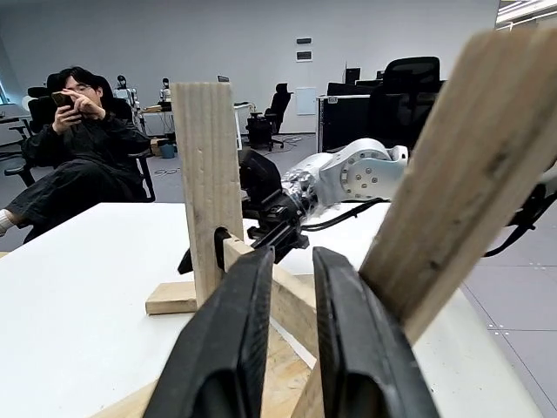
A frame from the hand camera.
Need to know how much deeper point 500,369 is than point 449,175. [mm] Answer: 176
Estimate the distance between the camera and point 121,293. [mm] Answer: 347
Measure how far point 449,175 and point 121,293 are from each other. [mm] Answer: 395
How far is point 269,168 away from point 500,369 (mm)? Answer: 293
Next: point 269,168 or point 24,257, which is closer to the camera? Answer: point 269,168
What's the range from the camera to point 412,327 (mm)? Answer: 69
